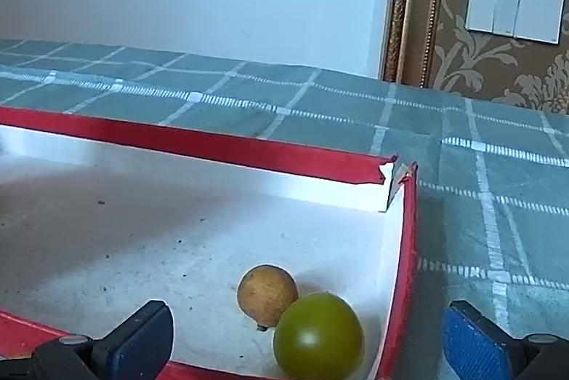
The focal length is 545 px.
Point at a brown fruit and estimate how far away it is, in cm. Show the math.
Position in the image: (265, 294)
Edges: (245, 314), (288, 271)
Apparent size = √((288 − 245)² + (314 − 271)²) = 61 px
Physical size ≈ 2.5 cm
Distance = focal length × physical size ÷ apparent size = 545 × 2.5 ÷ 61 = 22.3 cm
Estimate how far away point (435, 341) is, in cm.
23.2
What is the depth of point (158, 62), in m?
0.623
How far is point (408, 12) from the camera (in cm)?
79.5
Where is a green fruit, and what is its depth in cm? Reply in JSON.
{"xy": [319, 338], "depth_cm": 18.8}
